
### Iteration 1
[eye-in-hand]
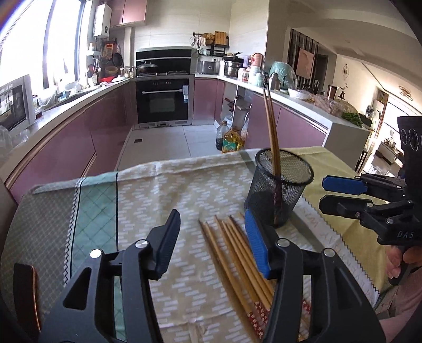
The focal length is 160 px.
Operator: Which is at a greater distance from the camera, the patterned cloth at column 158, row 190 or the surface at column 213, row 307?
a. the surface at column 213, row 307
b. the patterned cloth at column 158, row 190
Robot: b

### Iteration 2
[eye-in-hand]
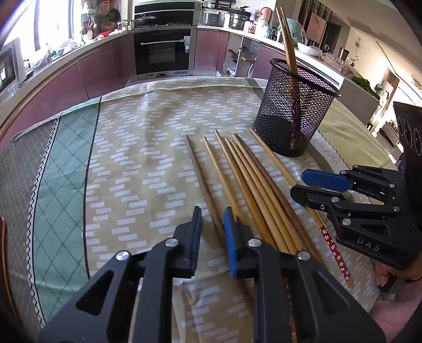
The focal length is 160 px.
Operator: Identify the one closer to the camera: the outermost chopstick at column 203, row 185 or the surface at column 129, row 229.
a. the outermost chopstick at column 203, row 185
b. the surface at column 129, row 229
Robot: b
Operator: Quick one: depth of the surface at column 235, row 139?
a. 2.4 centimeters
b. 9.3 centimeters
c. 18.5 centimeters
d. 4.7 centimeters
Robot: c

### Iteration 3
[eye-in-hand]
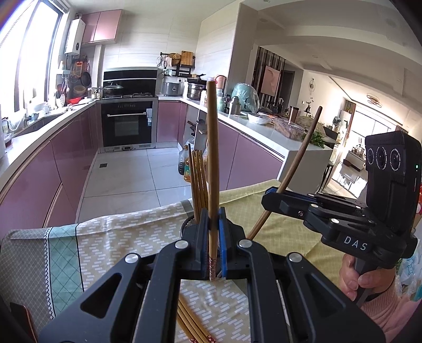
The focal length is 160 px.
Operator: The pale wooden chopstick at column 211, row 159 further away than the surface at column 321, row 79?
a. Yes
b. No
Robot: b
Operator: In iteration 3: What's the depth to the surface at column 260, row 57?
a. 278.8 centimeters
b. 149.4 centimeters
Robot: a

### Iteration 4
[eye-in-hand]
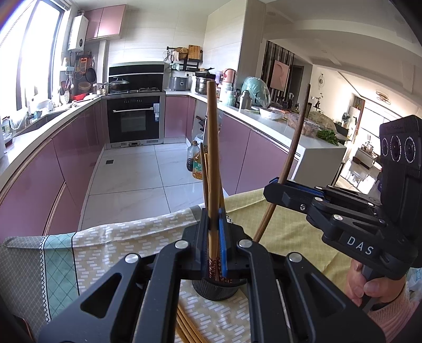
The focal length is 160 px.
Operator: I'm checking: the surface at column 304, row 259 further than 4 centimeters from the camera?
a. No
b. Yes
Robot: b

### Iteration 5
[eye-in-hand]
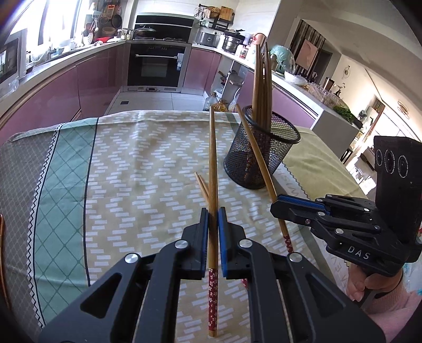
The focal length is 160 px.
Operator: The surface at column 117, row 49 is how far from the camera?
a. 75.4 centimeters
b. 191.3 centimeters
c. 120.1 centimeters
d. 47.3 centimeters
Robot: c
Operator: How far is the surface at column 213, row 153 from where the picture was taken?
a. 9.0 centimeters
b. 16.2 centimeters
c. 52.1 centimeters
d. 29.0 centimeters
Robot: b
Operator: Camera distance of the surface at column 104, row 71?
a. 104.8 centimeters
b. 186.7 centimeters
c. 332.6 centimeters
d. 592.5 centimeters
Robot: a

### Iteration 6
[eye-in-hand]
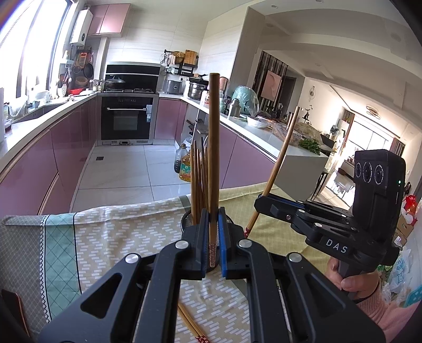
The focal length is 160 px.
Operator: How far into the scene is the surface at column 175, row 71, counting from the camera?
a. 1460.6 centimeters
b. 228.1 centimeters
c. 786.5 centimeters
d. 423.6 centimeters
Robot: b
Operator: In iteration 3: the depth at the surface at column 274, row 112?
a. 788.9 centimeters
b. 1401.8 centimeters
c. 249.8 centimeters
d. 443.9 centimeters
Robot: c
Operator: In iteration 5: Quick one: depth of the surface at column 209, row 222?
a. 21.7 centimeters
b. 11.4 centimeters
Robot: b
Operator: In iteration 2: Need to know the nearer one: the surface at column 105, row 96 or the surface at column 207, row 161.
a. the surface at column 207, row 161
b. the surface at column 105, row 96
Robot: a
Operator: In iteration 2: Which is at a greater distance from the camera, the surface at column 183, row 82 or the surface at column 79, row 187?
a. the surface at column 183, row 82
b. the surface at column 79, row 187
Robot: a
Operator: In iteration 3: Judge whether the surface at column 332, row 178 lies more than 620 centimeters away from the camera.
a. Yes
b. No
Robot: b
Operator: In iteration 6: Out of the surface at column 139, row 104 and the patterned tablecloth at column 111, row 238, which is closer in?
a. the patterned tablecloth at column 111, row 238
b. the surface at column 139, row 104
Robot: a
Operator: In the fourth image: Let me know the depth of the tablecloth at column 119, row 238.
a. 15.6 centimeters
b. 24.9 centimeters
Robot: b
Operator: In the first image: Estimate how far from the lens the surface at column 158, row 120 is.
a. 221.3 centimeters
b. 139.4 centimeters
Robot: a
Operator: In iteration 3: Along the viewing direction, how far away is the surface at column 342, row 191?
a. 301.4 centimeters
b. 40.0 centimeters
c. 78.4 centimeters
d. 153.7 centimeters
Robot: a
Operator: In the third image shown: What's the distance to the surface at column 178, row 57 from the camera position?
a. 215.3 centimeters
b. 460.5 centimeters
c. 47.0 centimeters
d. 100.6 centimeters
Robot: a
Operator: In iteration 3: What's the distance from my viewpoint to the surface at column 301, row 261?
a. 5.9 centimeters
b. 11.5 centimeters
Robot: a
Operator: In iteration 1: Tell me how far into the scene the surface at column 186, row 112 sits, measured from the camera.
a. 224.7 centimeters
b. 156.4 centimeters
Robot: a
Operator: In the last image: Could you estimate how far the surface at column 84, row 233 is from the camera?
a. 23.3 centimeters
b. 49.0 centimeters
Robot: a
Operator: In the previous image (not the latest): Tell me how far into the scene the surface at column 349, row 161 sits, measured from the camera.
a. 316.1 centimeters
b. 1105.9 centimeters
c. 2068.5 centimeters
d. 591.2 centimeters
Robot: a
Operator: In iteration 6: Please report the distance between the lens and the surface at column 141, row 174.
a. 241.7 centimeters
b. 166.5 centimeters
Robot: b
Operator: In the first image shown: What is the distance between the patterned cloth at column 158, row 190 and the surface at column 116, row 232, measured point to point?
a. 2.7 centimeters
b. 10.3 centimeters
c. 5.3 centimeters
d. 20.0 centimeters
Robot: b
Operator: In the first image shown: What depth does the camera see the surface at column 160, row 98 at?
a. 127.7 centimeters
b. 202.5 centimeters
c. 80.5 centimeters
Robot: b
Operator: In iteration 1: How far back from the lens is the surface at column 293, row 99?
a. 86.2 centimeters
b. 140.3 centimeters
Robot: a
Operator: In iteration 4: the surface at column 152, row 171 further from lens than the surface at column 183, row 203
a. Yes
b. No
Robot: a
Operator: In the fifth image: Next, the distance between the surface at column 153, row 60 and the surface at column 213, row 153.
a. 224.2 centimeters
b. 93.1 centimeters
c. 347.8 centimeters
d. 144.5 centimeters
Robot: a
